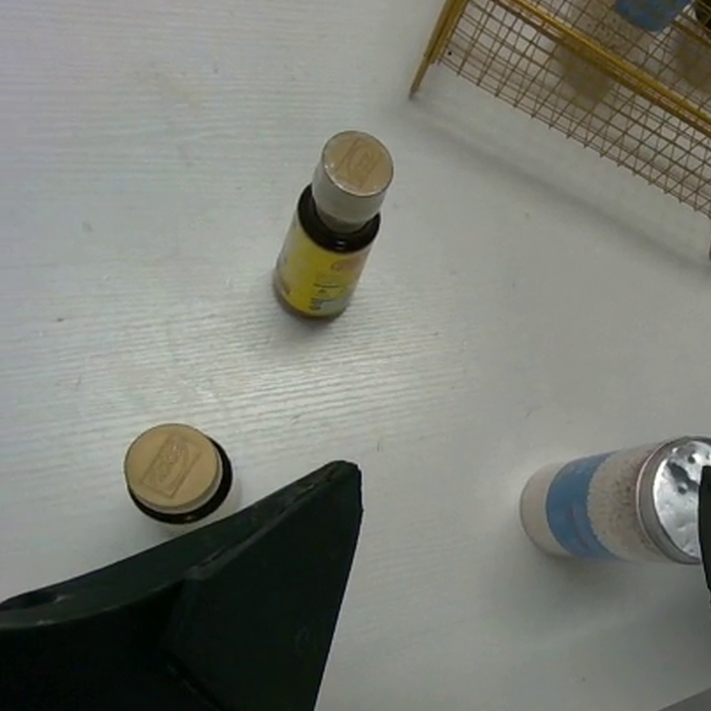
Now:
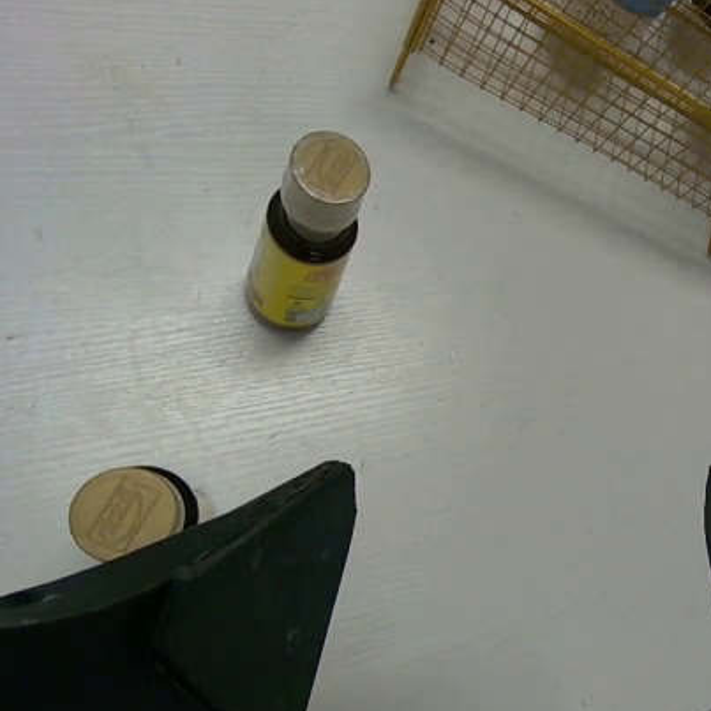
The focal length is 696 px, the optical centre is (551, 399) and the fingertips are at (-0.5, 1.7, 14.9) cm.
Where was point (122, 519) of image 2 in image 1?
[170, 469]
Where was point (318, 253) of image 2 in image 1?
[344, 242]
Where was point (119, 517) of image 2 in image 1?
[167, 467]
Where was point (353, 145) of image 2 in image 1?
[378, 144]
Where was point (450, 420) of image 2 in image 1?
[461, 407]
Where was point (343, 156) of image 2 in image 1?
[369, 153]
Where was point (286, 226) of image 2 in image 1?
[315, 217]
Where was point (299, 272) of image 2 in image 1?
[325, 261]
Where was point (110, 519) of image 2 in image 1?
[160, 469]
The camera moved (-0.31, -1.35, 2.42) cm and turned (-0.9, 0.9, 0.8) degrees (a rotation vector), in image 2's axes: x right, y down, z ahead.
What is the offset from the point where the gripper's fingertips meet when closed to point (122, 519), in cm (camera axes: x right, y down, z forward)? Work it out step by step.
In image 1: (170, 469)
Lens distortion: small
Without the rotation = (170, 469) rotated by (0.9, -0.9, -0.8) degrees = (157, 464)
Parallax in y = 464 - 519 = -55 px
Pixels from centre = 464 - 399 = 65 px
Depth = (focal length * move down - pixels from centre * move ahead) / parallax = (696 * (-1.35) - 65 * 2.42) / (-55) = (-939.6 - 157.3) / (-55) = -1096.9 / (-55) = 19.9 cm
Right of the camera ~ -12.4 cm
Down from the camera ~ 3.5 cm
Offset = (right, down, depth) - fingertips = (-12.4, 3.5, 19.9) - (-0.5, 1.7, 14.9) = (-11.9, 1.8, 5.0) cm
Is that point where the fingertips would close? no
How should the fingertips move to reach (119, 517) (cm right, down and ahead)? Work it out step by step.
In image 1: (167, 467)
Lens distortion: small
Without the rotation = (167, 467) rotated by (0.9, -0.9, -0.8) degrees = (154, 462)
Parallax in y = 462 - 517 = -55 px
Pixels from centre = 462 - 399 = 63 px
Depth = (focal length * move down - pixels from centre * move ahead) / parallax = (696 * (-1.35) - 63 * 2.42) / (-55) = (-939.6 - 152.46) / (-55) = -1092.06 / (-55) = 19.9 cm
Right of the camera ~ -12.6 cm
Down from the camera ~ 3.4 cm
Offset = (right, down, depth) - fingertips = (-12.6, 3.4, 19.9) - (-0.5, 1.7, 14.9) = (-12.1, 1.7, 5.0) cm
Is that point where the fingertips would close? no
